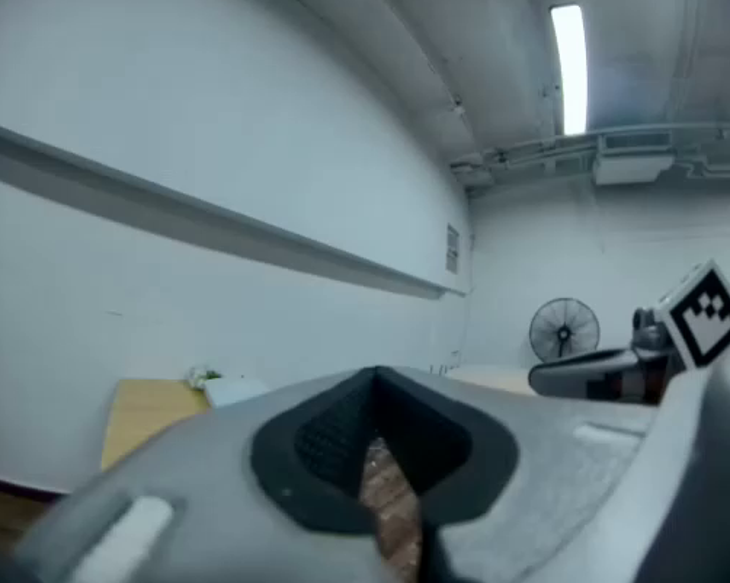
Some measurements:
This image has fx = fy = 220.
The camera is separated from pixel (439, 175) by 215.5 centimeters.
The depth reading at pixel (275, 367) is 111.9 centimeters.
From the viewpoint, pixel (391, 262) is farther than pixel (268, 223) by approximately 65.3 centimeters.
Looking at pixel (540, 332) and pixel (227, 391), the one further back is pixel (540, 332).
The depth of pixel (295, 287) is 119.9 centimeters.
